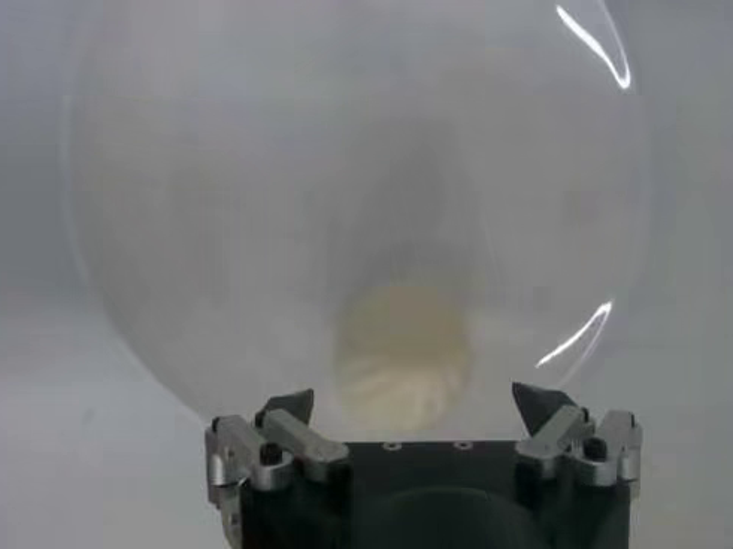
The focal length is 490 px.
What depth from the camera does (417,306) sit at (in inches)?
11.27

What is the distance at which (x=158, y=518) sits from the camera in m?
0.275

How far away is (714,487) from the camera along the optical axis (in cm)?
35.3

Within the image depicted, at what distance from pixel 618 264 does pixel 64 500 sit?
1.147 ft

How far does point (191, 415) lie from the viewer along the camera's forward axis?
0.273 metres

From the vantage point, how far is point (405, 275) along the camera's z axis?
0.931ft

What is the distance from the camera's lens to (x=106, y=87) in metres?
0.233

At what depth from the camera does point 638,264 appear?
1.020 feet

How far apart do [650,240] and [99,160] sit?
1.046ft

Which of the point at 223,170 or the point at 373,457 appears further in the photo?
the point at 223,170

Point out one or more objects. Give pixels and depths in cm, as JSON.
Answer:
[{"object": "bun", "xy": [402, 358], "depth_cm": 28.6}]

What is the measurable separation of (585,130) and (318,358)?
0.206 metres

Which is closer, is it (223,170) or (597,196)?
(223,170)

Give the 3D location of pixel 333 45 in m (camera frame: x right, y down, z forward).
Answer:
(-0.017, -0.120, 0.261)

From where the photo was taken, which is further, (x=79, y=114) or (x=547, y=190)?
(x=547, y=190)

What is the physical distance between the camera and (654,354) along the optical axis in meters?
0.328

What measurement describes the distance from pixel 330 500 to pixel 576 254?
22.9 centimetres

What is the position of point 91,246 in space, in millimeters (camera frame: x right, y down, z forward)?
(-132, -13, 243)
